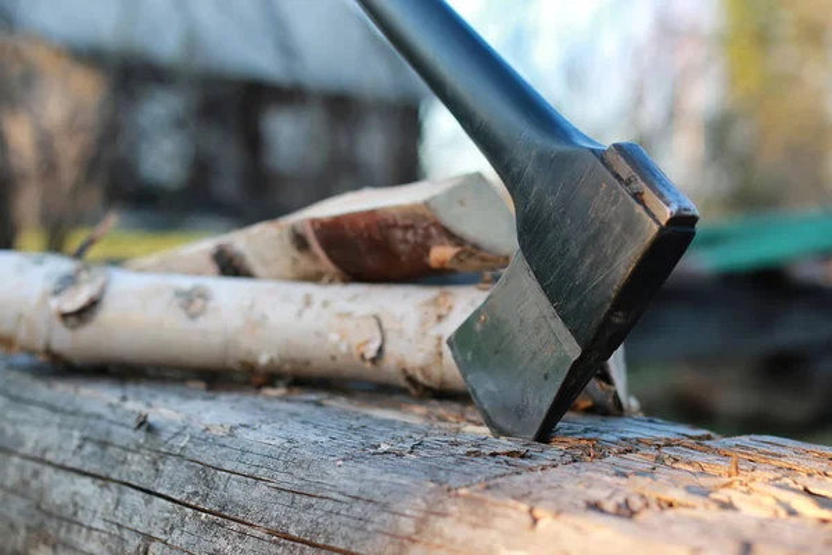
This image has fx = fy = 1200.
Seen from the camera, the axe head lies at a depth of 63 cm.
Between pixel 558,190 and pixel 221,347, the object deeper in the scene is pixel 221,347.
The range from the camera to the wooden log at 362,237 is 72 cm.
